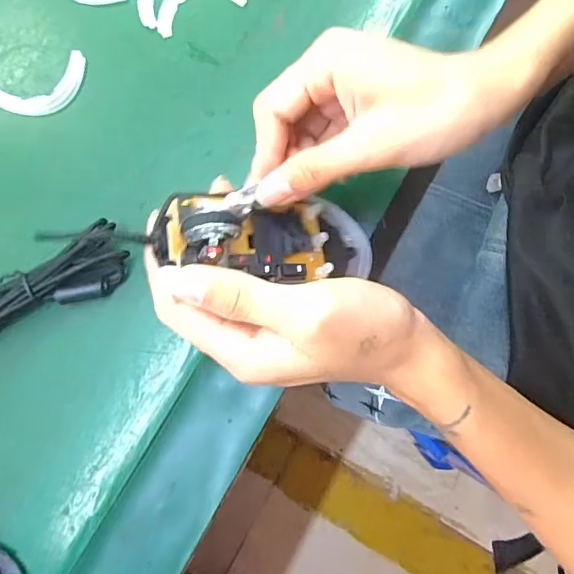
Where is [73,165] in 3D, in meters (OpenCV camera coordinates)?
(-0.135, -0.083, 0.324)

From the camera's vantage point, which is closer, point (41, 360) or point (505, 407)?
point (505, 407)

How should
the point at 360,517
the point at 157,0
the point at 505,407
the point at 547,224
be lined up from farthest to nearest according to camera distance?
the point at 360,517 → the point at 157,0 → the point at 547,224 → the point at 505,407

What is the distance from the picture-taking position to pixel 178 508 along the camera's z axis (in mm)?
296

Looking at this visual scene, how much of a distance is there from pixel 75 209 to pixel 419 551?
35.76 inches

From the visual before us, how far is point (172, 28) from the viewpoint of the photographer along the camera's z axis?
32.3 cm

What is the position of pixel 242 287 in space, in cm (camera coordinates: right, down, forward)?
(-1.7, -0.3, 20.8)

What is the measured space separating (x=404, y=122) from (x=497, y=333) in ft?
0.597

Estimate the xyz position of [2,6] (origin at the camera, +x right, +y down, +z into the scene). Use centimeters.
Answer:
(-19.6, -19.9, 33.5)

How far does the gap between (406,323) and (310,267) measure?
0.062 meters

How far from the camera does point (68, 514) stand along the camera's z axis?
304mm

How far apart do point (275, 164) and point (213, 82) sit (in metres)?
0.126

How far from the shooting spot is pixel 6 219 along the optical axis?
0.322 metres

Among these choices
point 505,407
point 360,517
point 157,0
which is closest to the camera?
point 505,407

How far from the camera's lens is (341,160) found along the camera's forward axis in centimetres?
21.5

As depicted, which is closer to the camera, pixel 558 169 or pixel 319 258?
pixel 319 258

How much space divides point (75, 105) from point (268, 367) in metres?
0.229

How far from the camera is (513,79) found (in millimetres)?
204

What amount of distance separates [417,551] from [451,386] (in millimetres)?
858

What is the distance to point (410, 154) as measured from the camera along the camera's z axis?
0.689 ft

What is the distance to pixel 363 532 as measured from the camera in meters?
0.976

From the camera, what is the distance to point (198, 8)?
1.062ft

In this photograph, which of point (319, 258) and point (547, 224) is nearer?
point (319, 258)
